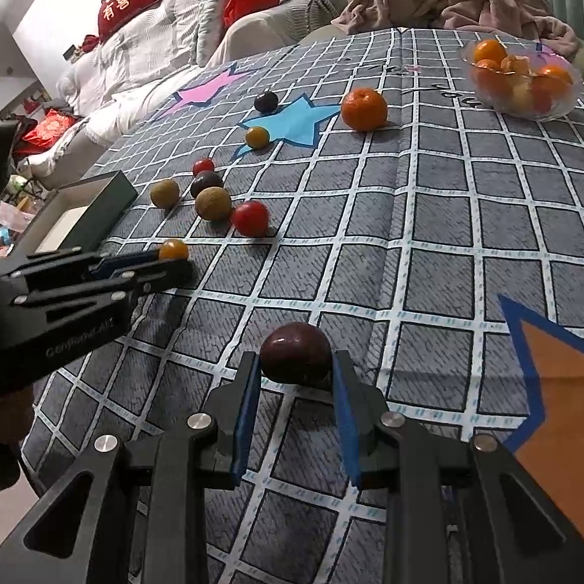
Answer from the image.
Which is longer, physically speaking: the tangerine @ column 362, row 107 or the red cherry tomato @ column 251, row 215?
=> The tangerine.
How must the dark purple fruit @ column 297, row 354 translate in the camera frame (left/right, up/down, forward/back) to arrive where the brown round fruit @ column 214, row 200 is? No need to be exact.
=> Left: 56 millimeters / up: 84 millimeters / forward: 95 millimeters.
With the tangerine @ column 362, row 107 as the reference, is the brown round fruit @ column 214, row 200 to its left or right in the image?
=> Left.
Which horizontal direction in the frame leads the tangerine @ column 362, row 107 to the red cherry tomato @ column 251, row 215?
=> Left.
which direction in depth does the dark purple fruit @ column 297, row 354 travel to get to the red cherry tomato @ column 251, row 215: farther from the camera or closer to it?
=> Farther.
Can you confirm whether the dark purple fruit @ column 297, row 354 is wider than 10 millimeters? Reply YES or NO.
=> YES.
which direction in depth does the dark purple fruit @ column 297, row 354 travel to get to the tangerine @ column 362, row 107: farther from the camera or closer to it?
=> Farther.
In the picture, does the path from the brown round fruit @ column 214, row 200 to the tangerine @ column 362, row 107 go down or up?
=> Up.
